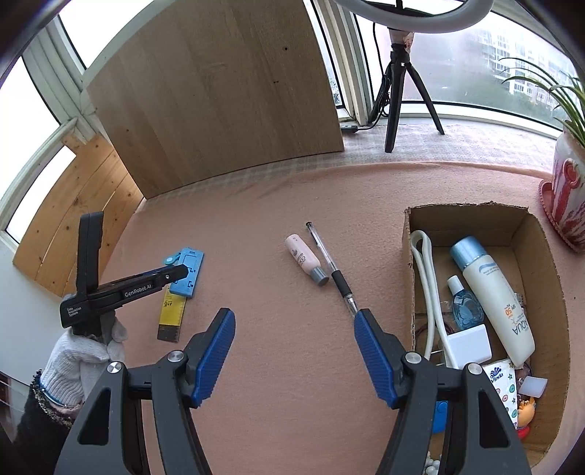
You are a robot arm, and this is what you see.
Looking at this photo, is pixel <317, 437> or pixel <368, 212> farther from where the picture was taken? pixel <368, 212>
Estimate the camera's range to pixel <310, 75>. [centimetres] 27.4 centimeters
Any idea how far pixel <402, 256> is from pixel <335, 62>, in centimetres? 39.5 centimeters
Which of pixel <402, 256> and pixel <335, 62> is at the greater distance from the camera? pixel <335, 62>
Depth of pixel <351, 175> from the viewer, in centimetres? 32.5 centimeters
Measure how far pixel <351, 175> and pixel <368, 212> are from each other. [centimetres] 8.0 centimeters
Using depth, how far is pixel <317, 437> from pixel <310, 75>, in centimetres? 47.1 centimeters
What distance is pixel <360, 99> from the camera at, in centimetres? 35.9 centimeters
